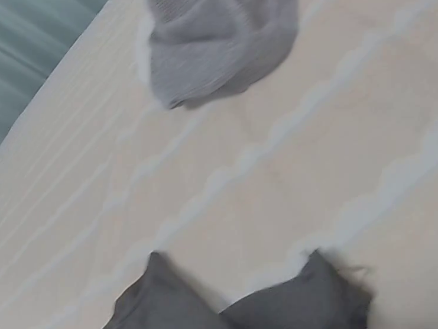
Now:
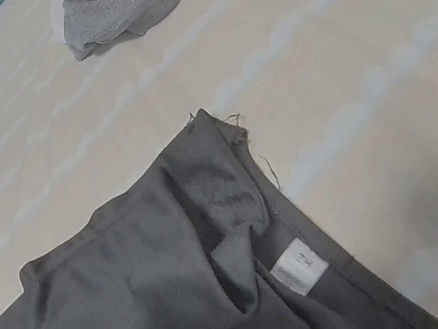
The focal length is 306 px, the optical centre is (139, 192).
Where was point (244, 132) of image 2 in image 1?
[365, 296]
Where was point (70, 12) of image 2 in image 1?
[156, 54]
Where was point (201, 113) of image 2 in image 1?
[317, 256]
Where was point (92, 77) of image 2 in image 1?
[180, 139]
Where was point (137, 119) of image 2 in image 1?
[228, 221]
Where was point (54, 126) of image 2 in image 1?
[134, 192]
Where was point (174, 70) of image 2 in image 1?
[282, 160]
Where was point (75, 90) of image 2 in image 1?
[160, 152]
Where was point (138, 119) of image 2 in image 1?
[229, 221]
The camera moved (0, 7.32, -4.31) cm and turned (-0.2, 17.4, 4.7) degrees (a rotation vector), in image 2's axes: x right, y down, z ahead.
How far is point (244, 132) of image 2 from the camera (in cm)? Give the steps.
Same point in image 1: (365, 296)
Lens distortion: too large to triangulate
Estimated depth: about 17.7 cm
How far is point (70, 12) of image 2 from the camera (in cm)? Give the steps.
Same point in image 1: (156, 54)
Lens distortion: too large to triangulate
Estimated depth: about 32.0 cm
